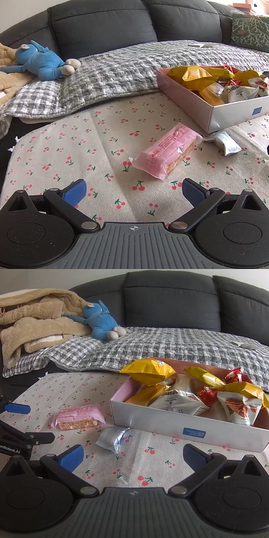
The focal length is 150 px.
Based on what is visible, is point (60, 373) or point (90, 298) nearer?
point (60, 373)

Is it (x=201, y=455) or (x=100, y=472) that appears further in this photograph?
(x=100, y=472)

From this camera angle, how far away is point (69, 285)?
963 mm

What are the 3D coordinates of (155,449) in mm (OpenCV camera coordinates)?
(29, 62, 201)

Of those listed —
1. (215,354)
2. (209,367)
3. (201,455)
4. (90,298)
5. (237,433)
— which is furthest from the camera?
(90,298)

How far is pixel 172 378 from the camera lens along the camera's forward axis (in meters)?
0.335

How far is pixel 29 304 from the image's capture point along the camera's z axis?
59.5 cm

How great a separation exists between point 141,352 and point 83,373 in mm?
183

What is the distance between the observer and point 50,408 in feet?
1.008

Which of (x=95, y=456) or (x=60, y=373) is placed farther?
(x=60, y=373)

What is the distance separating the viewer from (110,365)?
1.351 feet

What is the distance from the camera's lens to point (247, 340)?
0.565m

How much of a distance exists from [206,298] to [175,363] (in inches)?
26.74

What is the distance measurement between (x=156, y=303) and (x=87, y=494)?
0.916 m

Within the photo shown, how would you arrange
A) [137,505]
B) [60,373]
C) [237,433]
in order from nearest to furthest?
[137,505], [237,433], [60,373]

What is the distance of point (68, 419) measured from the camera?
0.240 metres

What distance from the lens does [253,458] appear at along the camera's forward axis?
0.225ft

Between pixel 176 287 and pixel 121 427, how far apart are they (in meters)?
0.880

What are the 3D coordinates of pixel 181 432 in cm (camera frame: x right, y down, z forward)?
(6.6, 4.0, 20.5)

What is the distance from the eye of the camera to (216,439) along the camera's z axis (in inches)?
7.46

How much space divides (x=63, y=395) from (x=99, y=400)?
0.102 m

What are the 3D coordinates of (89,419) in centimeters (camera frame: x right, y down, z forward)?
(-7.3, 2.6, 24.2)

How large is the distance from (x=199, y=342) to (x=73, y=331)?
608 millimetres
